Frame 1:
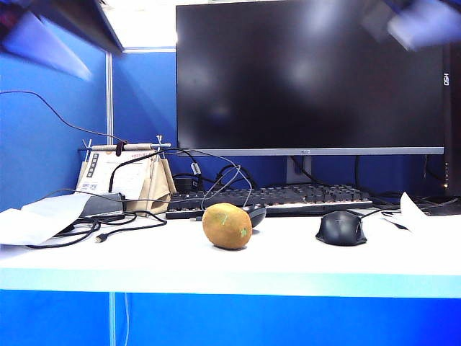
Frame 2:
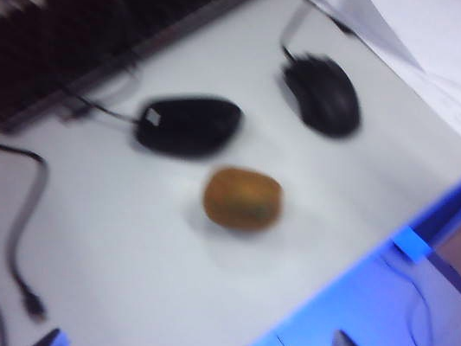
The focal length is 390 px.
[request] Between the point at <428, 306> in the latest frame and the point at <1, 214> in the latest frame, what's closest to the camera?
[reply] The point at <1, 214> in the latest frame.
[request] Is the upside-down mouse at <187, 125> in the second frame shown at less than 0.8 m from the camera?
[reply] Yes.
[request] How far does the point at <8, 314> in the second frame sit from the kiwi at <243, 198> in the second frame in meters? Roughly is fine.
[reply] About 0.20 m.
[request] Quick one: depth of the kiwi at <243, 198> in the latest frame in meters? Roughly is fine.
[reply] About 0.31 m.
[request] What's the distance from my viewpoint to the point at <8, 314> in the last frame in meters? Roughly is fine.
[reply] About 0.31 m.
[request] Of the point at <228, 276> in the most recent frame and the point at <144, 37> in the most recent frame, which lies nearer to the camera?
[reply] The point at <228, 276> in the most recent frame.
